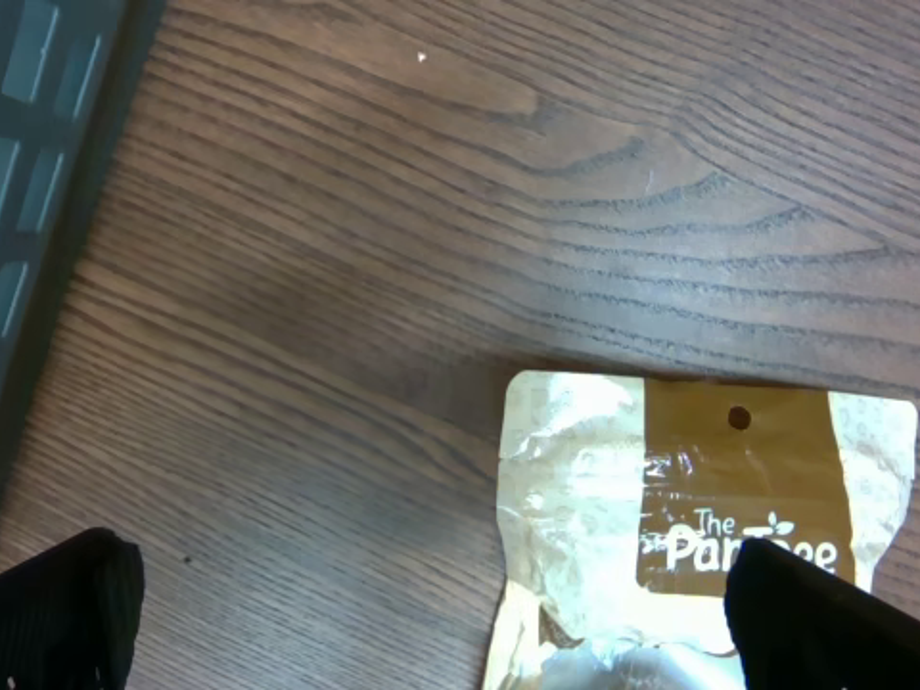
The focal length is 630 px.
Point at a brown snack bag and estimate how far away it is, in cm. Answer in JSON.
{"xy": [660, 470], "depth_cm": 19.0}
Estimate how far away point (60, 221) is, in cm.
21.0
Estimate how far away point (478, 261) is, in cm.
22.9
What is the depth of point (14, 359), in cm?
21.4
